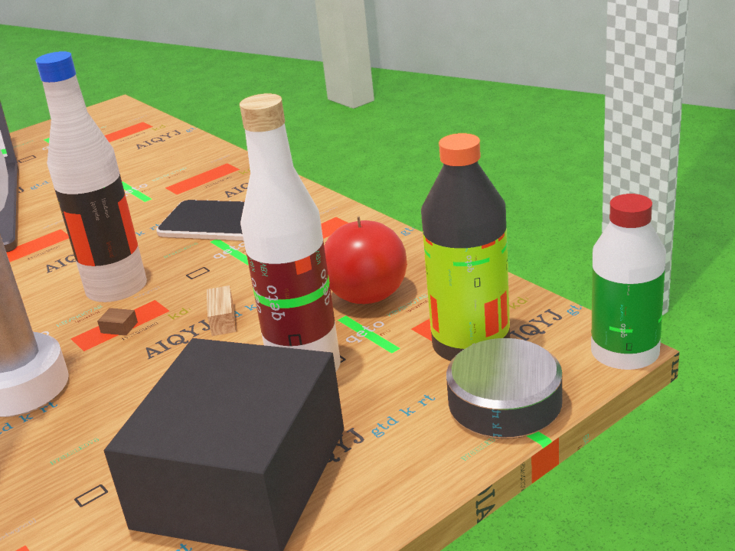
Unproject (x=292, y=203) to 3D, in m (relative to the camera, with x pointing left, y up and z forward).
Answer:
(0.055, 0.053, 0.712)

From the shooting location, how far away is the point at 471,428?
707mm

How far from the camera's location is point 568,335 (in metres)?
0.805

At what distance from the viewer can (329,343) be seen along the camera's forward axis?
77.8 cm

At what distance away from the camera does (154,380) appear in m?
0.811

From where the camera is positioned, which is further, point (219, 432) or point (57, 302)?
point (57, 302)

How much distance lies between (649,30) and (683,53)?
7.7 centimetres

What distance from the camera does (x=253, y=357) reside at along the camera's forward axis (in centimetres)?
69.8

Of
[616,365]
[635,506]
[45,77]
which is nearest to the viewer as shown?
[616,365]

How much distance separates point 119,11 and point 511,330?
395.4 cm

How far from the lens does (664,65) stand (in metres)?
1.845

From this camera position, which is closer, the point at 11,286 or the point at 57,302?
the point at 11,286

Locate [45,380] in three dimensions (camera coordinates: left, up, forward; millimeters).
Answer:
(260, -85, 786)

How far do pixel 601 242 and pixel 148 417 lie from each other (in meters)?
0.351

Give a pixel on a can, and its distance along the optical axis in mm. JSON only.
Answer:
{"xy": [504, 388], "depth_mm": 698}

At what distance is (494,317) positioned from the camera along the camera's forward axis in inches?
30.27

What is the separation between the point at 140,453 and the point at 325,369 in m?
0.140

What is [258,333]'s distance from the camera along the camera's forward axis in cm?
85.6

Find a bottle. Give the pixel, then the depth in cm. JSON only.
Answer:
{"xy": [628, 286], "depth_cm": 72.0}
